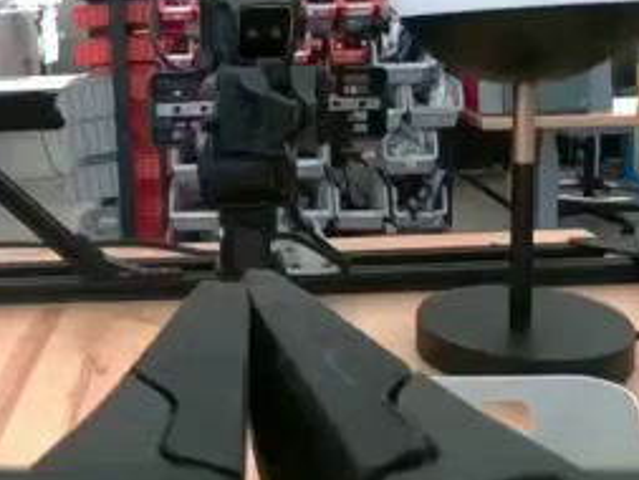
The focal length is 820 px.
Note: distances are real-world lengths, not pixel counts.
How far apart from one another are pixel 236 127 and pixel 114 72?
2134 mm

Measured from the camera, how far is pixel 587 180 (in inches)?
153.92

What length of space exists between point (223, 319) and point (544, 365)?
52.7 centimetres

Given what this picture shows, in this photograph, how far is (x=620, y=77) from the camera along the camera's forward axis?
2.60 metres

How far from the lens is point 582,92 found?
2.39m

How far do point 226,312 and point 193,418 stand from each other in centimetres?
2.5

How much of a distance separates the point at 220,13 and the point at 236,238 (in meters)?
0.22

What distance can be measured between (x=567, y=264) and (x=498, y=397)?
42.7 cm

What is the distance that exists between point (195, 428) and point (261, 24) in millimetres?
574

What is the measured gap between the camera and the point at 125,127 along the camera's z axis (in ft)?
8.55

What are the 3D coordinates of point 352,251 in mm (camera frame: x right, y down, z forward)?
(28, 10, 837)

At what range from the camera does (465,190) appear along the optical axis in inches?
159.97

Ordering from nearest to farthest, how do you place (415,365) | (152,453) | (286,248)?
(152,453)
(415,365)
(286,248)

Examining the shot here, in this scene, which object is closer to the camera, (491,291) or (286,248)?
(491,291)

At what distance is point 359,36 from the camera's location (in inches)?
91.08

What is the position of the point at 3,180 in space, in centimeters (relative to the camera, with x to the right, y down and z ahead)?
(-29.3, -5.4, 72.4)

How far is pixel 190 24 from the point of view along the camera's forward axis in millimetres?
2343

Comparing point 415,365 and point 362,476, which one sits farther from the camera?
point 415,365

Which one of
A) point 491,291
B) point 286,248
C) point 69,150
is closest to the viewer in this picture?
point 491,291

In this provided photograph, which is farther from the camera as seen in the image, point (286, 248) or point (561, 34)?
point (286, 248)

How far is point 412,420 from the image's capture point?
70 millimetres

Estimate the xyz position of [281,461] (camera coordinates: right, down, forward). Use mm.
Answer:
(-4, 23, 89)

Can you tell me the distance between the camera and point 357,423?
0.228 ft
